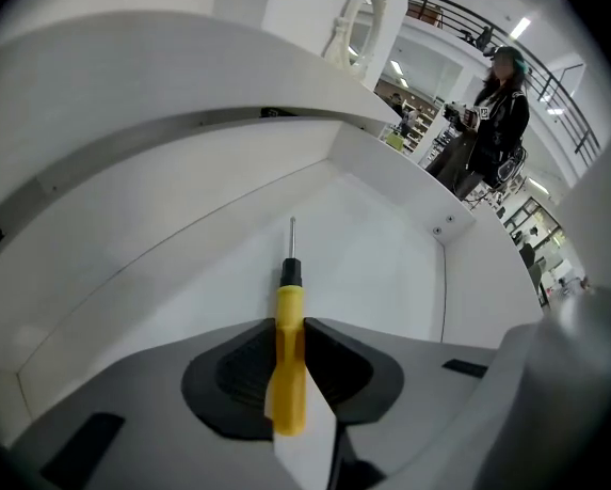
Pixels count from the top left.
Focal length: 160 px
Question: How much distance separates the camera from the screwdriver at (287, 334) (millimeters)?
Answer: 101

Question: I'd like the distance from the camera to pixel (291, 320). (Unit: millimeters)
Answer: 104

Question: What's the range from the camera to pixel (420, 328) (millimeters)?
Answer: 143

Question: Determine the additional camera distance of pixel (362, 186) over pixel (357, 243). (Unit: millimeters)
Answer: 82

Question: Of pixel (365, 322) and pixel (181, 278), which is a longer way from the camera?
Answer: pixel (365, 322)

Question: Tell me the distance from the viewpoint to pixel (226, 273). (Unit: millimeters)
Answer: 113

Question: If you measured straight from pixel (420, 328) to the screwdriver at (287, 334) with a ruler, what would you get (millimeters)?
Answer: 144

